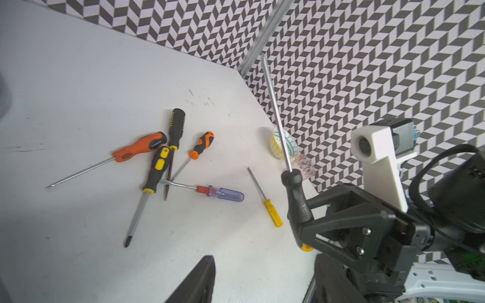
Figure out whether the black-handled screwdriver at [296, 195] lies left or right of the hand.
right
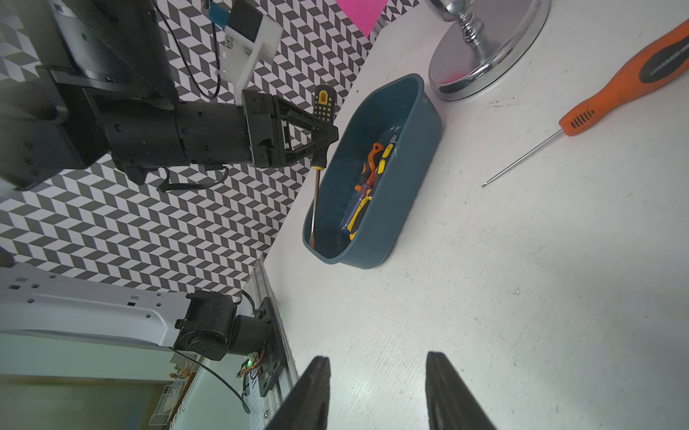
Figure out whether the teal storage box at [417, 123] lies left or right of the hand.
right
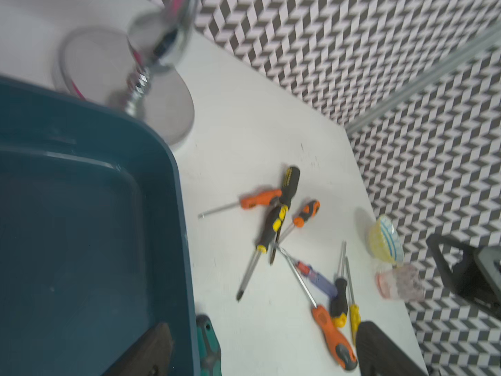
Figure out whether the green-handled screwdriver at [209, 347] lies left or right of the hand.
left
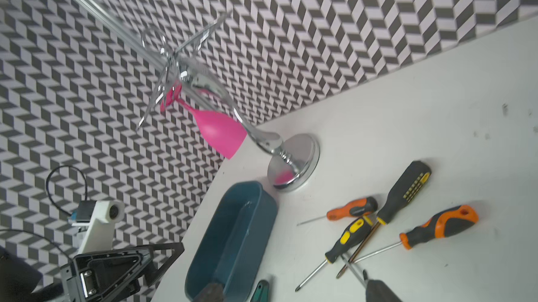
Figure out whether the dark teal storage box at [226, 234] lies left or right of the hand.
left
